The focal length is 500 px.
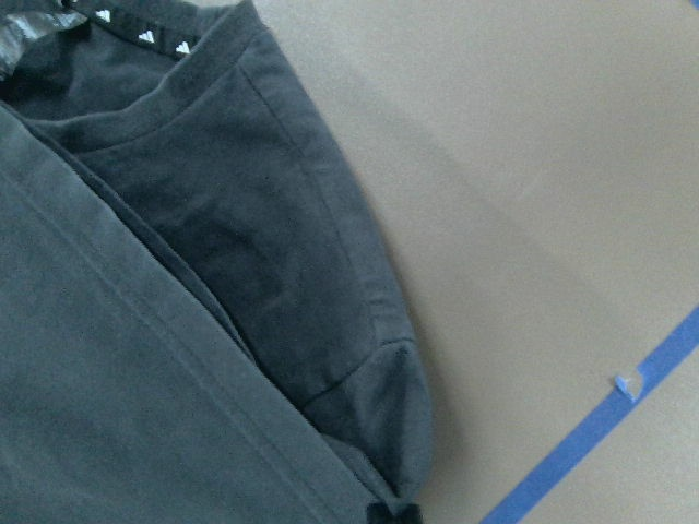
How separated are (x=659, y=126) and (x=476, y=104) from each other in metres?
0.070

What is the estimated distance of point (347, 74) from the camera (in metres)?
0.211

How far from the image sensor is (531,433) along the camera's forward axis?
198mm

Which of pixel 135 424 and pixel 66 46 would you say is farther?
pixel 66 46

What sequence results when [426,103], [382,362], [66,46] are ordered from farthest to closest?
[66,46] > [426,103] > [382,362]

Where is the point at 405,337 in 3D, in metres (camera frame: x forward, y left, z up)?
(0.187, -0.020, -0.029)

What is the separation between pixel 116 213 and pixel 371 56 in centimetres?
12.4

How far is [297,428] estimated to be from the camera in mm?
170

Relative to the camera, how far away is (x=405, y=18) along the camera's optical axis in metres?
0.208

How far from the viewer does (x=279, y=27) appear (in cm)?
21.5

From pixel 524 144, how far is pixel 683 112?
60mm

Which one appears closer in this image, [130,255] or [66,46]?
[130,255]

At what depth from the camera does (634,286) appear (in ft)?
0.637

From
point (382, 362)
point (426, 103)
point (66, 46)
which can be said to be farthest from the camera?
point (66, 46)

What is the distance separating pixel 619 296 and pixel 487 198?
0.063 metres

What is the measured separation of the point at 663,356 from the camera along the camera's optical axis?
0.631 feet

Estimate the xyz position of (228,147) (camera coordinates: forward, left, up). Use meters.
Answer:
(0.215, 0.052, 0.048)

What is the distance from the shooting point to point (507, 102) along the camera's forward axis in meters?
0.202

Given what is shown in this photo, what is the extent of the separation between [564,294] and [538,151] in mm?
57

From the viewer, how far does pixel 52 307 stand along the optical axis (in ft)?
0.658

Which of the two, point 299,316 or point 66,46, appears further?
point 66,46

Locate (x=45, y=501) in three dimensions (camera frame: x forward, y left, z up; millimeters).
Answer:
(200, 122, -96)

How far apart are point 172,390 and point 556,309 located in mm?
150
